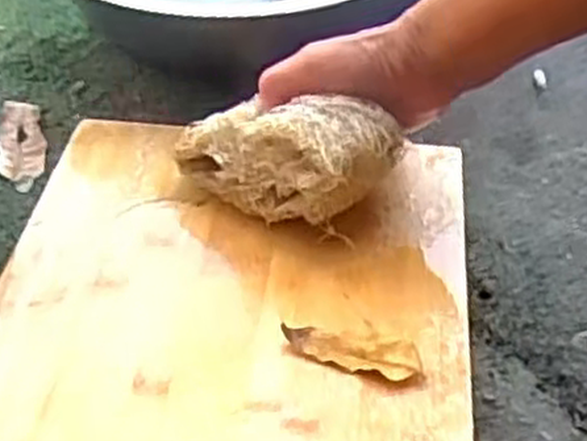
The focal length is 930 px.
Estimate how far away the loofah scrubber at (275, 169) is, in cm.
53.4
